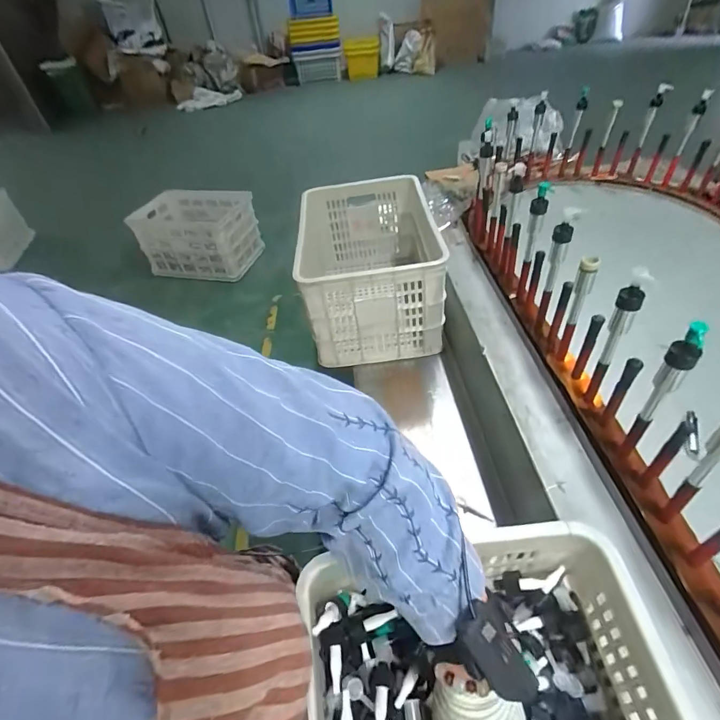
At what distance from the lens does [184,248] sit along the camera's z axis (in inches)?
102.72

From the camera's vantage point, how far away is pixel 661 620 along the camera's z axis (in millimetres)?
482

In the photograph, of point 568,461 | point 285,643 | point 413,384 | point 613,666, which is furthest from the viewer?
point 413,384

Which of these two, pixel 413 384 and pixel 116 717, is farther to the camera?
pixel 413 384

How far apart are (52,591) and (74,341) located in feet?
0.311

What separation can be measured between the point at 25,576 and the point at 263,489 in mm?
126

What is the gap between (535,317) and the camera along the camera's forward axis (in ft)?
2.705

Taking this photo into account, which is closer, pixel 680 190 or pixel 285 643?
pixel 285 643

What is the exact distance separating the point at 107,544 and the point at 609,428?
67.5cm

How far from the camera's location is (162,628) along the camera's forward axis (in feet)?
0.558

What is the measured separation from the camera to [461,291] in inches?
38.92

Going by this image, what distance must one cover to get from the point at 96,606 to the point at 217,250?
8.923ft

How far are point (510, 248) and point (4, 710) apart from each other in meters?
0.978

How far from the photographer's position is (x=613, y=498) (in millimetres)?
584

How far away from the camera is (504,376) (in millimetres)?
785

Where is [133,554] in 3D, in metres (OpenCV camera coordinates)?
(-0.099, 0.085, 0.175)

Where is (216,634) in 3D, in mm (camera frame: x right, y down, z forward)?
(-69, 131, 192)

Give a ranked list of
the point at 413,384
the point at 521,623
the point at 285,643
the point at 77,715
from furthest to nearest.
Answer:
the point at 413,384
the point at 521,623
the point at 285,643
the point at 77,715

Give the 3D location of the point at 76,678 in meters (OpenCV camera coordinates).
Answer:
(-0.101, 0.113, 0.143)

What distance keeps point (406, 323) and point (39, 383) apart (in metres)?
0.891

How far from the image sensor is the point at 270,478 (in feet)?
0.825

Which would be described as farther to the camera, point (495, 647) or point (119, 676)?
point (495, 647)

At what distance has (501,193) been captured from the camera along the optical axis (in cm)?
93.6
